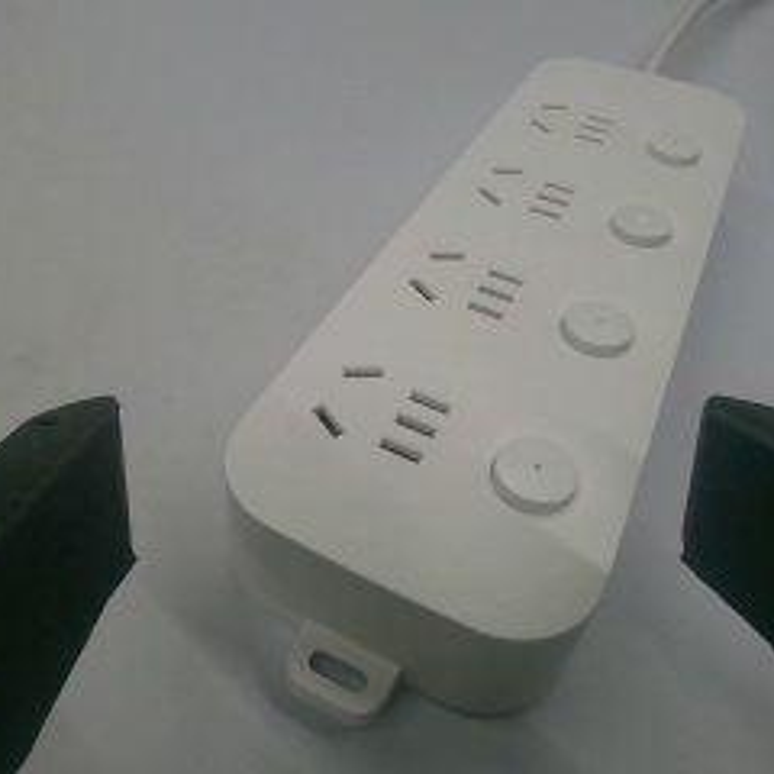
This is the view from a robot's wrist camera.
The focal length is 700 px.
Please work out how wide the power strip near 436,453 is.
around 6.5 cm

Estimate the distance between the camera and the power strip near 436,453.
around 12.2 cm

